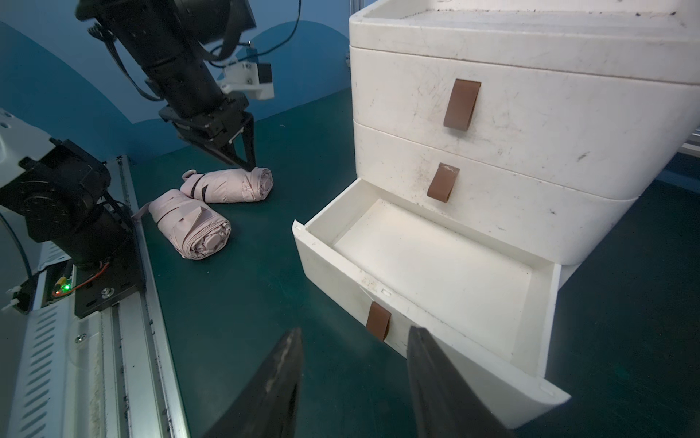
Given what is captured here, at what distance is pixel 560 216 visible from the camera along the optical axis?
0.211 m

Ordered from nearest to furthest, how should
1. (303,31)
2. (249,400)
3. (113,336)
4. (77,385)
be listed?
(249,400) < (77,385) < (113,336) < (303,31)

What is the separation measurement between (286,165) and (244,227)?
0.178m

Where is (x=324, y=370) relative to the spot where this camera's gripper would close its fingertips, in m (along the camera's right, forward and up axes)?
(-0.026, 0.156, -0.105)

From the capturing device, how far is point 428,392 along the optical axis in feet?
0.248

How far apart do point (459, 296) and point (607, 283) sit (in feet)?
0.600

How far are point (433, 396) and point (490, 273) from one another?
0.290 m

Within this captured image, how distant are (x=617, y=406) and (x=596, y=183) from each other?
0.193 metres

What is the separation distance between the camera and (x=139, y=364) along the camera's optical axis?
0.267 m

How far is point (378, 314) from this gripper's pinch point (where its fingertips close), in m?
0.144

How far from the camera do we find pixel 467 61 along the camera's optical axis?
200mm

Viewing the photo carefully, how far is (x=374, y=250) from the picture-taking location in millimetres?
349

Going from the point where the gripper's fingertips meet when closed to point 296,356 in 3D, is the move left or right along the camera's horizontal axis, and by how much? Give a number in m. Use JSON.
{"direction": "left", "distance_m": 0.019}

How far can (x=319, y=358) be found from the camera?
260 millimetres

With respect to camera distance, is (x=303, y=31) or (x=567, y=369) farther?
(x=303, y=31)

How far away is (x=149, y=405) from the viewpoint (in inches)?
9.43

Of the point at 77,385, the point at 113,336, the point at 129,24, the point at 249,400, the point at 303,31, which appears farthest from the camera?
the point at 303,31

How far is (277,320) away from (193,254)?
6.12 inches

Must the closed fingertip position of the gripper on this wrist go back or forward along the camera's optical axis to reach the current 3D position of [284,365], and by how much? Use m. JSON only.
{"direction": "back", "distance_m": 0.023}

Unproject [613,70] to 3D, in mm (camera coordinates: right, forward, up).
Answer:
(162, 150, 78)

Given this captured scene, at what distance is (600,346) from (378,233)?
0.263 meters

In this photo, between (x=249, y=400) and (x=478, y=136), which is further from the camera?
(x=478, y=136)

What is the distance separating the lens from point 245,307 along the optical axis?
1.002 ft

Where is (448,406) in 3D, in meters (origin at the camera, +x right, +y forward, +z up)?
(0.025, 0.062, -0.046)

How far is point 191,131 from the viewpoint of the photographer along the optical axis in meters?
0.295

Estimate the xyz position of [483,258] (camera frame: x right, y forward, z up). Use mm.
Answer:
(179, 328, -64)

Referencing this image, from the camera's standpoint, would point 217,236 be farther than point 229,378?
Yes
